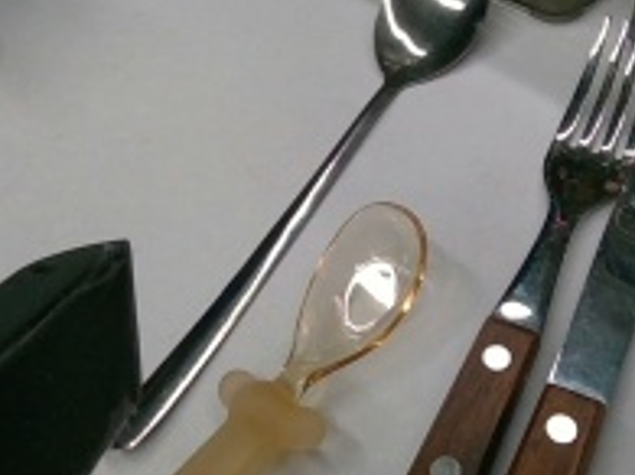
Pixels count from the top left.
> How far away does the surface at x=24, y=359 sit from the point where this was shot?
Looks like 6.8 cm.
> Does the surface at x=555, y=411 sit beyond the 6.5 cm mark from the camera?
yes
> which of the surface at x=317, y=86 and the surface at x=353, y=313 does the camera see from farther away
The surface at x=317, y=86, I'd say.
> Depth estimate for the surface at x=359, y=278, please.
17.3 cm.
